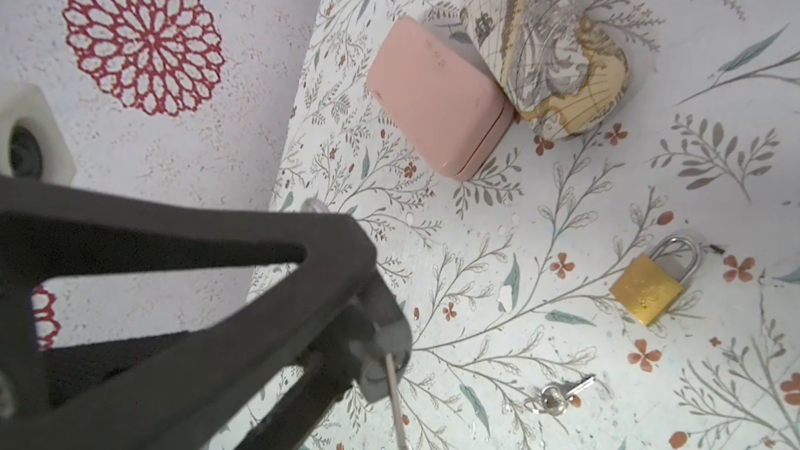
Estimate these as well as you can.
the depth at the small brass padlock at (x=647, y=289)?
About 206 mm
